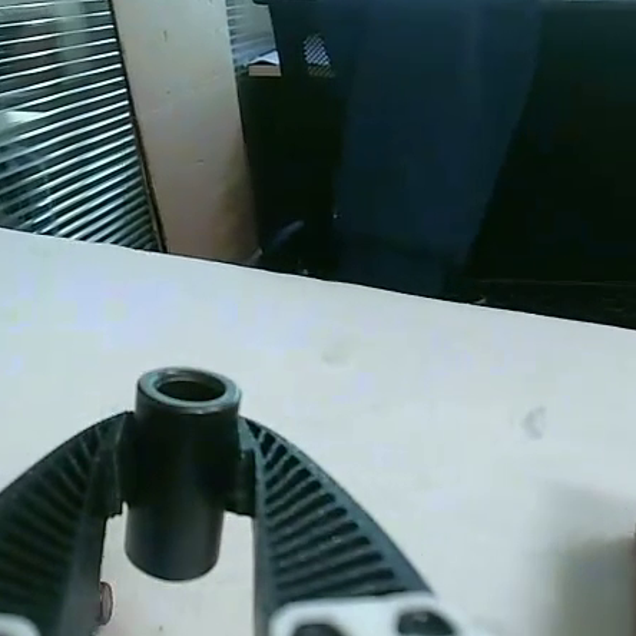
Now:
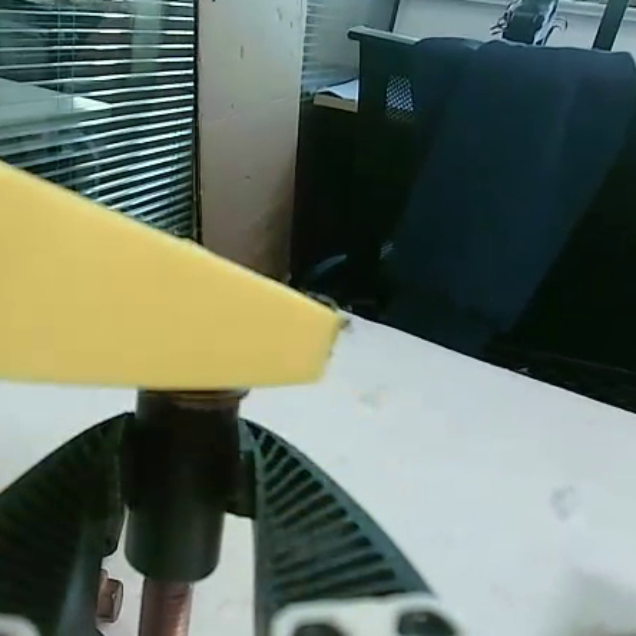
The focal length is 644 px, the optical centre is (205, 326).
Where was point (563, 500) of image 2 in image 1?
[532, 419]
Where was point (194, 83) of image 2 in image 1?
[124, 76]
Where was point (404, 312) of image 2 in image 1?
[359, 265]
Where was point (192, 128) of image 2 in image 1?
[132, 121]
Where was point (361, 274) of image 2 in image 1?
[316, 235]
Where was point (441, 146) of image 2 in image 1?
[363, 94]
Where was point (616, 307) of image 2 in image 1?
[567, 221]
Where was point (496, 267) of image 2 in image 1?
[437, 203]
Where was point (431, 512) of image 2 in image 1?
[403, 454]
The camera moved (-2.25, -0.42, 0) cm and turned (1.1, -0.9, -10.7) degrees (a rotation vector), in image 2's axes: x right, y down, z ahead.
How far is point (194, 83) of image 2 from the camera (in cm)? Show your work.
Match in image 1: (124, 76)
Lens distortion: small
With the camera's turn undone = (124, 76) rotated by (-1.1, 0.9, 10.7) degrees = (181, 81)
Parallax in x = 181 − 194 = -13 px
Pixels from centre = 181 − 205 = -24 px
Depth = (focal length × move right − pixels from centre × move ahead) ÷ parallax = (644 × (-2.25) − (-24) × 0) ÷ (-13) = (-1449 − 0) ÷ (-13) = -1449 ÷ (-13) = 111.5 cm
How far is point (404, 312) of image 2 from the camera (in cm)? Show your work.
Match in image 1: (359, 265)
Lens distortion: small
With the camera's turn undone = (359, 265) rotated by (-1.1, 0.9, 10.7) degrees = (377, 308)
Parallax in x = 377 − 404 = -27 px
Pixels from centre = 377 − 205 = 172 px
Depth = (focal length × move right − pixels from centre × move ahead) ÷ parallax = (644 × (-2.25) − 172 × 0) ÷ (-27) = (-1449 − 0) ÷ (-27) = -1449 ÷ (-27) = 53.7 cm
